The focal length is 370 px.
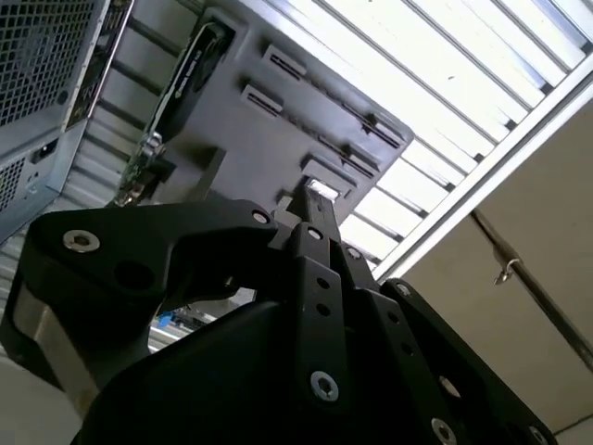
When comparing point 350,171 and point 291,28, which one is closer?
point 291,28

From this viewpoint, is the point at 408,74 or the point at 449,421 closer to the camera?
the point at 449,421

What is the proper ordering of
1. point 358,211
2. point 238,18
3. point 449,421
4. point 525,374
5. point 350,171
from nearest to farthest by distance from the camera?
point 449,421 → point 238,18 → point 350,171 → point 358,211 → point 525,374

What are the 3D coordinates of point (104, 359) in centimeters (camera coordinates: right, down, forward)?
(-3.4, 2.4, 6.4)

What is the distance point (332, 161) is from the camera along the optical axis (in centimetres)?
36.0

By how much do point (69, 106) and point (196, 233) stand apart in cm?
25.9

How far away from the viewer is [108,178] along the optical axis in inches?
14.88

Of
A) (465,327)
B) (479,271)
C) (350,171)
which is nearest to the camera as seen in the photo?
(350,171)

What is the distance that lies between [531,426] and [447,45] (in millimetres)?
313

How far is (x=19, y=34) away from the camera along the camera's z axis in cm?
18.3

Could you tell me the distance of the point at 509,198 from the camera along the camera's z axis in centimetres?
128.0

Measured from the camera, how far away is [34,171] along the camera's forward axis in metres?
0.33

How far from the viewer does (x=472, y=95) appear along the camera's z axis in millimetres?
333

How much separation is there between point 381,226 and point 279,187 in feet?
0.41

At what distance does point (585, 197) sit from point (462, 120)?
128.0cm

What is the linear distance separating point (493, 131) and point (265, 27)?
0.23 m

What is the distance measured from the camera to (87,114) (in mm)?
327

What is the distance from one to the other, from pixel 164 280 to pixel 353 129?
29.7 cm

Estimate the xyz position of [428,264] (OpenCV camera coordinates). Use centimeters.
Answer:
(53.5, 17.2, 147.0)

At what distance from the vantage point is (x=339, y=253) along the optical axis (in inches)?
4.84

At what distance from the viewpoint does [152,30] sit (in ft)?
1.00

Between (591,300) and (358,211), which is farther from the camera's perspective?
(591,300)

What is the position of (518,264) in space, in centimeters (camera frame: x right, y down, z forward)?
(32.2, 6.2, 52.5)
